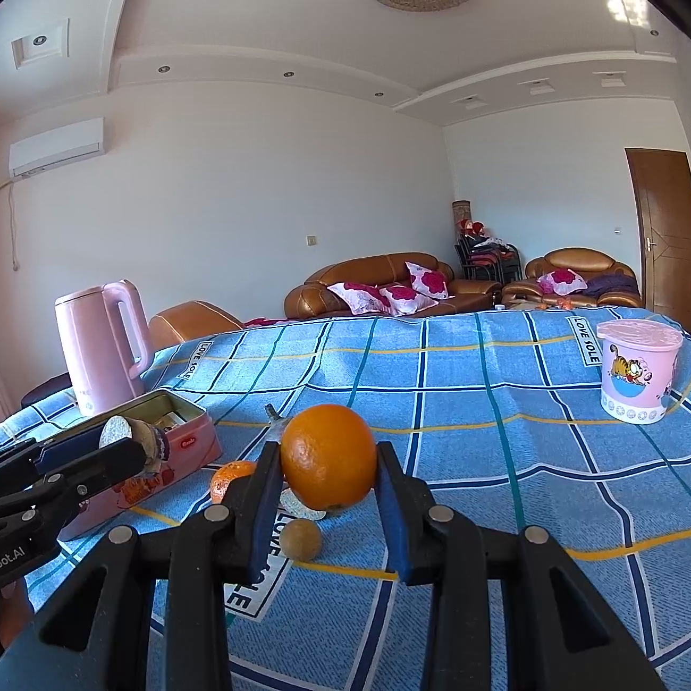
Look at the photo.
Q1. For a two-finger grasp, how wide is the orange near (328, 452)?
A. 3.2 centimeters
B. 13.1 centimeters
C. 8.2 centimeters
D. 5.1 centimeters
A1. A. 3.2 centimeters

Q2. The orange near (328, 452) and the pink kettle: which of them is farther from the lens?
A. the orange
B. the pink kettle
A2. B. the pink kettle

